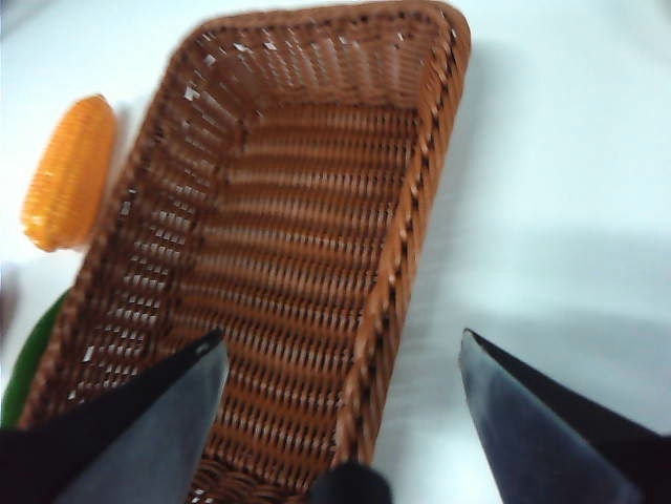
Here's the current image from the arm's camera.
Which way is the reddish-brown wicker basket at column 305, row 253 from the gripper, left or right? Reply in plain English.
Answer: Aligning the TCP with the reddish-brown wicker basket at column 305, row 253 requires a shift to the left.
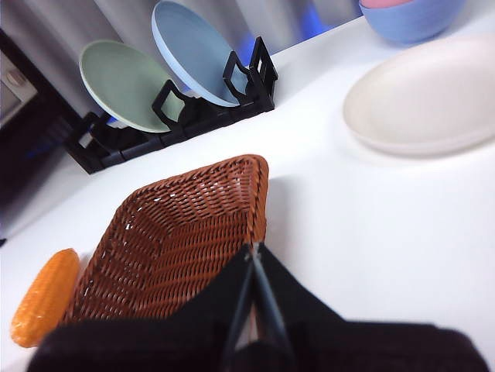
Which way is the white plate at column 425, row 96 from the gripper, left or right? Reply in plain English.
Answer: Aligning the TCP with the white plate at column 425, row 96 requires a shift to the right.
